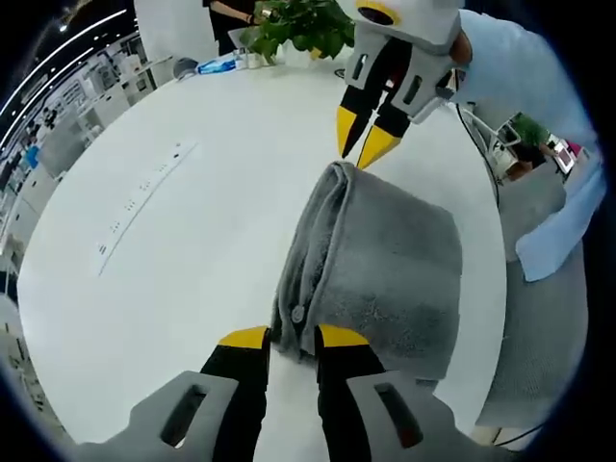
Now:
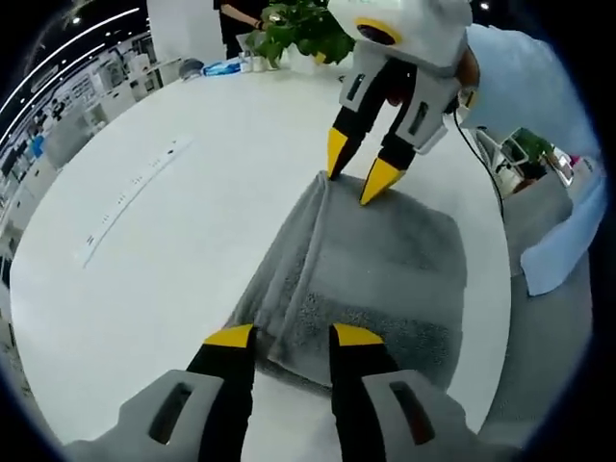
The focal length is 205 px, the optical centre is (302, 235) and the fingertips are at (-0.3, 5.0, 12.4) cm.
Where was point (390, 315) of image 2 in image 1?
[397, 302]
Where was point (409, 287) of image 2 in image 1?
[411, 276]
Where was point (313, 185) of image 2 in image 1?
[327, 175]
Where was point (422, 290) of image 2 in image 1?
[421, 278]
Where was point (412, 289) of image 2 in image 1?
[413, 277]
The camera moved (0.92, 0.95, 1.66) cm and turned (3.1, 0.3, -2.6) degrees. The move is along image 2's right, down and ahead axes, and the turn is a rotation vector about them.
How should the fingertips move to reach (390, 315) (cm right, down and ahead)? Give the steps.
In image 1: (397, 302)
Lens distortion: too large to triangulate
Depth by eye ~ 13.0 cm
Right of the camera ~ 6.4 cm
Down from the camera ~ 5.8 cm
Offset = (right, down, depth) - fingertips = (6.4, 5.8, 13.0) - (-0.3, 5.0, 12.4) = (6.7, 0.8, 0.6) cm
Between the fingers? no
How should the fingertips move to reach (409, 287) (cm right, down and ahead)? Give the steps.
In image 1: (411, 276)
Lens distortion: too large to triangulate
Depth by eye ~ 14.0 cm
Right of the camera ~ 8.3 cm
Down from the camera ~ 4.1 cm
Offset = (right, down, depth) - fingertips = (8.3, 4.1, 14.0) - (-0.3, 5.0, 12.4) = (8.6, -0.9, 1.6) cm
Between the fingers? no
